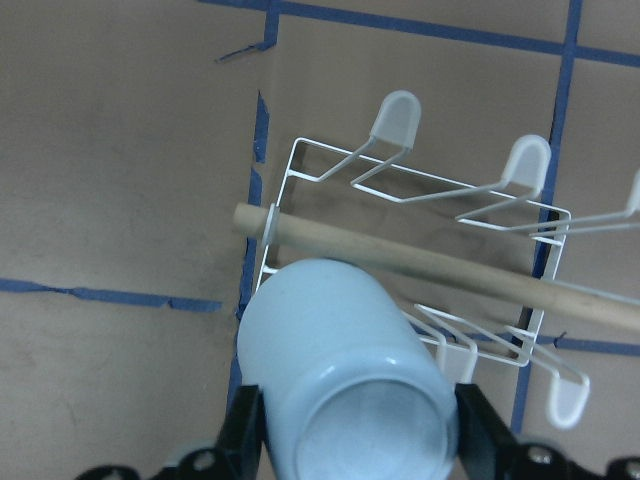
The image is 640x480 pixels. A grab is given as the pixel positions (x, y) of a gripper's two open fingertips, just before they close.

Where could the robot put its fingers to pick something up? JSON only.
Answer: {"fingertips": [[493, 151], [553, 180]]}

